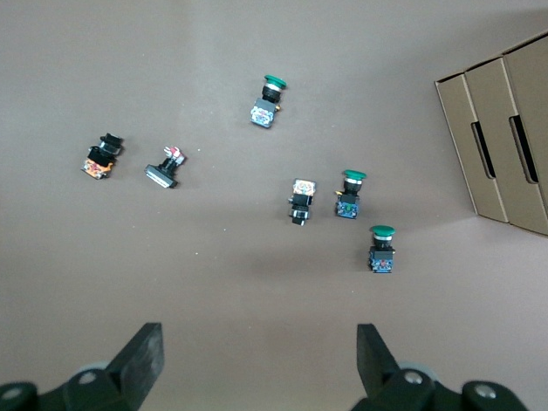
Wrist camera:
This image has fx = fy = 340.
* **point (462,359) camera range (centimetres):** 63
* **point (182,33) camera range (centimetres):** 55
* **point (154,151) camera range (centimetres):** 58
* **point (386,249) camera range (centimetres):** 58
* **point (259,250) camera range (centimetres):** 60
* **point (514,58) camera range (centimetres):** 37
